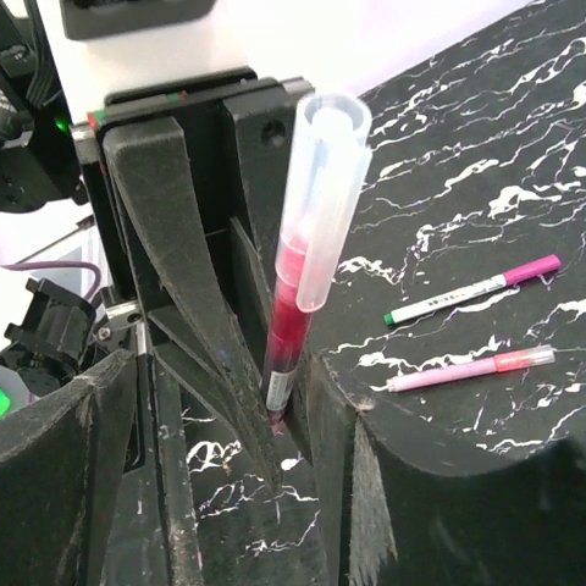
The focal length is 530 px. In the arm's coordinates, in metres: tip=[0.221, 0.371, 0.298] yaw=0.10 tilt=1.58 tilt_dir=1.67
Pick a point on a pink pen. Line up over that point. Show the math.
Pink pen: at (535, 357)
Going straight down, the gripper lands at: (255, 400)
Gap right in the picture: about 0.114 m
Gap up in the picture: about 0.128 m
Picture right, in the arm's axes = (cos(yaw), sin(yaw)) = (cos(0.10), sin(0.10)) = (0.995, 0.100)
Picture up, in the arm's axes = (-sin(yaw), cos(yaw)) = (-0.100, 0.995)
Move = gap right * picture right + gap up * picture up = 0.114 * (0.995, 0.100) + 0.128 * (-0.100, 0.995) = (0.101, 0.139) m
Goal = tip + move = (0.221, 0.371) + (0.101, 0.139) = (0.322, 0.510) m
Distance to move = sqrt(0.101^2 + 0.139^2) = 0.172 m
Already lined up (within 0.02 m)? 0.172 >= 0.02, so no
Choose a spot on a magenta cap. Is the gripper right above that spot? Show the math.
Magenta cap: at (548, 263)
Going straight down, the gripper lands at: (255, 400)
Gap right in the picture: about 0.150 m
Gap up in the picture: about 0.203 m
Picture right, in the arm's axes = (cos(yaw), sin(yaw)) = (cos(0.10), sin(0.10)) = (0.995, 0.100)
Picture up, in the arm's axes = (-sin(yaw), cos(yaw)) = (-0.100, 0.995)
Move = gap right * picture right + gap up * picture up = 0.150 * (0.995, 0.100) + 0.203 * (-0.100, 0.995) = (0.129, 0.217) m
Goal = tip + move = (0.221, 0.371) + (0.129, 0.217) = (0.350, 0.588) m
Distance to move = sqrt(0.129^2 + 0.217^2) = 0.252 m
Lined up (within 0.02 m)? 0.252 >= 0.02, so no
